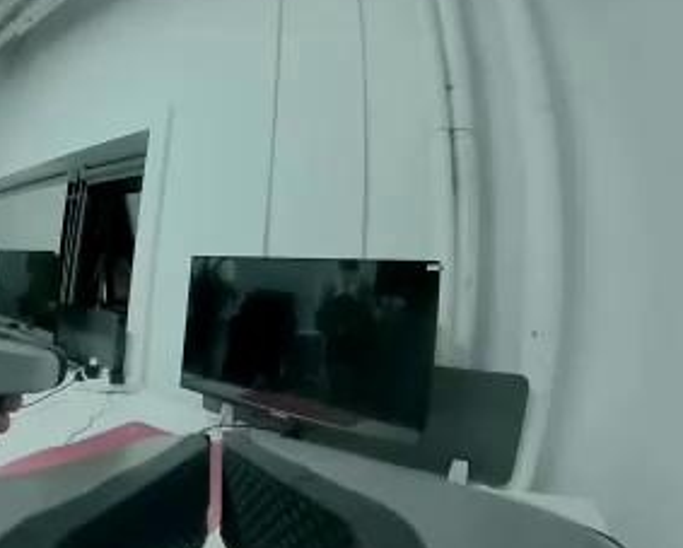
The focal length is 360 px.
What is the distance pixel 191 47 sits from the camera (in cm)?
129.3

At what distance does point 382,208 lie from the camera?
101.7 centimetres

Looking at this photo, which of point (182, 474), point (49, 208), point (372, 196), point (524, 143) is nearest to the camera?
point (182, 474)

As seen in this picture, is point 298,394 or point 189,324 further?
point 189,324

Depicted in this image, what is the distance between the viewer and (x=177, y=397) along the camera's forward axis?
3.532ft

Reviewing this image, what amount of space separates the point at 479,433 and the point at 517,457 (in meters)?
0.103

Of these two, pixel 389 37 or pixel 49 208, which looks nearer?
pixel 389 37

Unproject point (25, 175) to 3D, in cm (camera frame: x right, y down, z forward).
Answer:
(-203.2, -66.5, 173.6)

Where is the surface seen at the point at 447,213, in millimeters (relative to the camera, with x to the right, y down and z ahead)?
(250, -137, 874)

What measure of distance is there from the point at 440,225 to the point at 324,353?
396 millimetres

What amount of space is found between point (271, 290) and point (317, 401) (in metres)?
0.269

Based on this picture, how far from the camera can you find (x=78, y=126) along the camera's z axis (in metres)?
1.494

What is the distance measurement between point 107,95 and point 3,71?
2.018m

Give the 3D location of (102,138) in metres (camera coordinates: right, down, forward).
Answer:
(-1.106, -0.662, 1.410)

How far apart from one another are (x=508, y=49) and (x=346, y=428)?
3.427 ft

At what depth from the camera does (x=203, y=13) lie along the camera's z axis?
50.99 inches

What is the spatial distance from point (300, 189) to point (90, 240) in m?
1.441

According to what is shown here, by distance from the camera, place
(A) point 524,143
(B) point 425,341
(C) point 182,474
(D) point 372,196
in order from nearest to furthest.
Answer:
(C) point 182,474
(B) point 425,341
(A) point 524,143
(D) point 372,196

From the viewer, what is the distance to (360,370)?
75.6cm

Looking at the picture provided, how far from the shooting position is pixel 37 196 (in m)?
1.801

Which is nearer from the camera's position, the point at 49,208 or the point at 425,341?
the point at 425,341

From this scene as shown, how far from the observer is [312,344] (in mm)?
794

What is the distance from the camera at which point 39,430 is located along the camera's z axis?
0.621 metres
